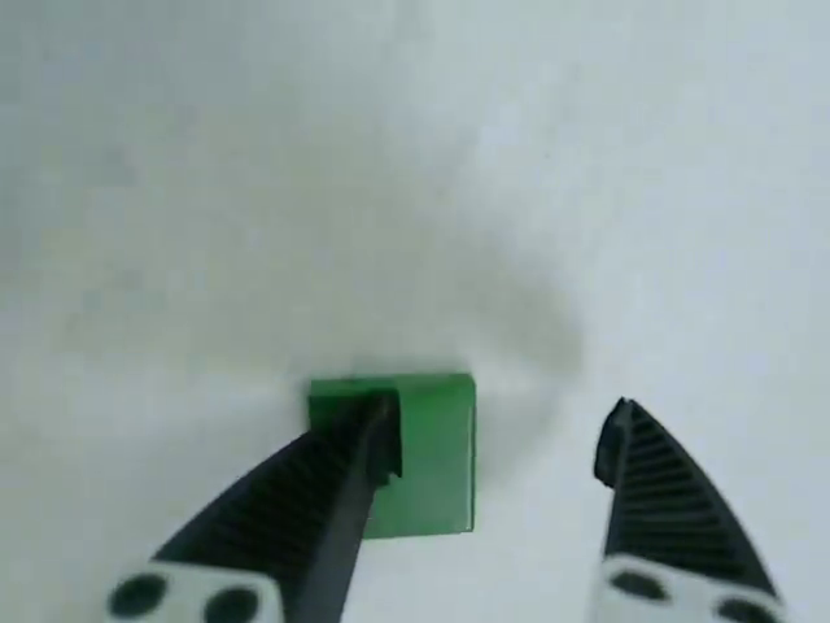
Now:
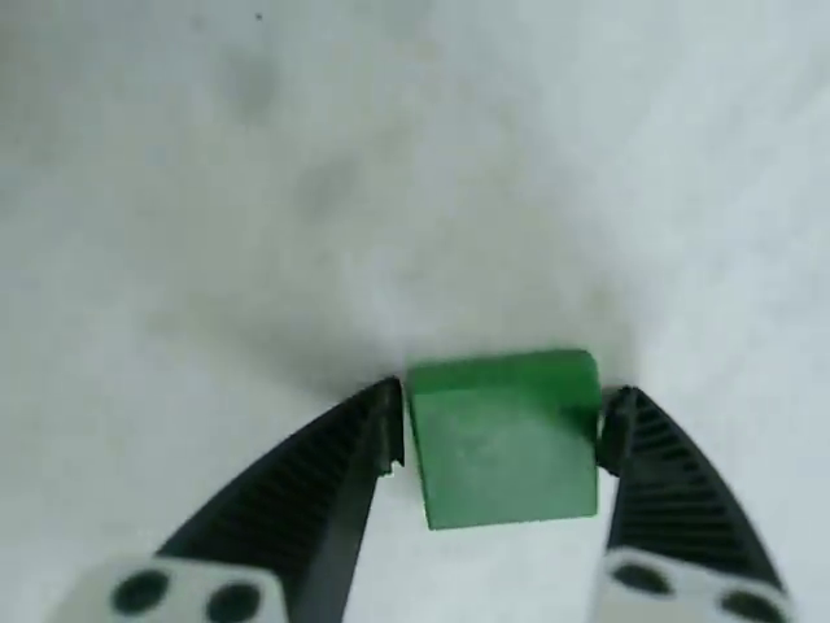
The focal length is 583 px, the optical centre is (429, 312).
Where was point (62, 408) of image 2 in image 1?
out of view
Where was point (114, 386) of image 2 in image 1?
out of view
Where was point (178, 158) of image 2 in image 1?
out of view
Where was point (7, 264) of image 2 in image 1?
out of view
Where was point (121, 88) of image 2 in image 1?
out of view
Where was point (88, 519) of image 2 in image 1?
out of view
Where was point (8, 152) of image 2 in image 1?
out of view
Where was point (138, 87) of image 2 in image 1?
out of view
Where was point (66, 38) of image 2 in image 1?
out of view
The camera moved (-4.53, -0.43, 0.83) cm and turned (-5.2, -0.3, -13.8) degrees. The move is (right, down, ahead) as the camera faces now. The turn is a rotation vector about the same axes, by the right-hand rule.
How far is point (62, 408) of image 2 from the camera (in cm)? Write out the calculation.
Same point in image 1: out of view, so can't triangulate
Depth ≈ 12.1 cm
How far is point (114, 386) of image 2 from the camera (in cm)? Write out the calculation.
Same point in image 1: out of view, so can't triangulate
Depth ≈ 11.9 cm
